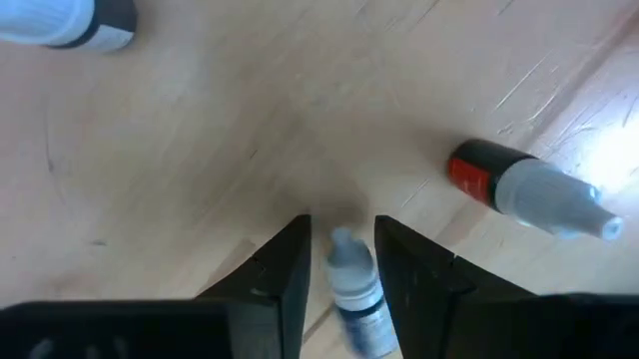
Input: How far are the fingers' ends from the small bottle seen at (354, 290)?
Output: 2.0 centimeters
